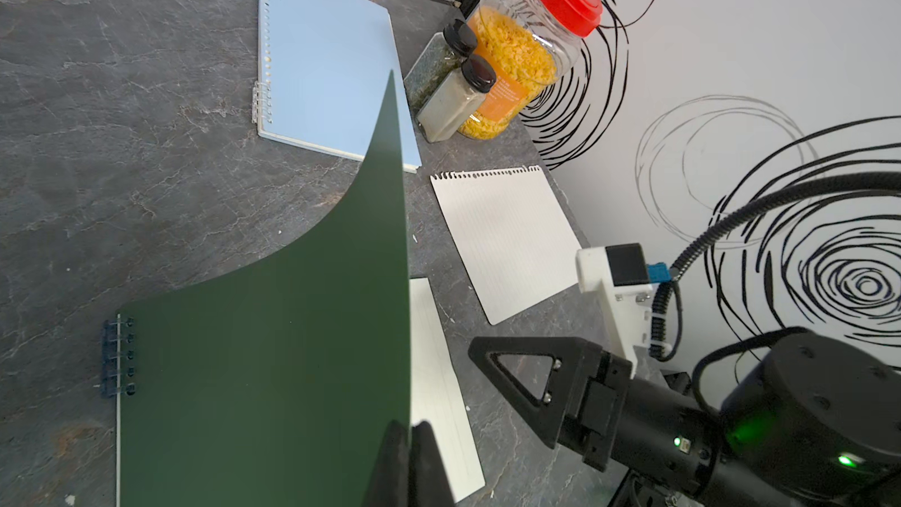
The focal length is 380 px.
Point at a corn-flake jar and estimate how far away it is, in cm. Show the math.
Pixel: (534, 15)
Endpoints: (478, 5), (551, 84)
Span in pixels = sqrt((551 - 478)^2 + (84 - 5)^2) = 108 px
True span: about 12.7 cm
Depth = focal length * true span / span in pixels = 380 * 12.7 / 108 = 44.7 cm
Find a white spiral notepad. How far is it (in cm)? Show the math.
Pixel: (508, 225)
Endpoints: (486, 170), (541, 300)
Span in pixels = sqrt((541 - 486)^2 + (300 - 170)^2) = 141 px
True span: about 18.0 cm
Depth = focal length * true span / span in pixels = 380 * 18.0 / 141 = 48.5 cm
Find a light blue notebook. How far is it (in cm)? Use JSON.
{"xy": [329, 57], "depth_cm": 45.0}
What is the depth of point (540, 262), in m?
0.516
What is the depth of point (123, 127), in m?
0.292
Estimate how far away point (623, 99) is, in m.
0.596
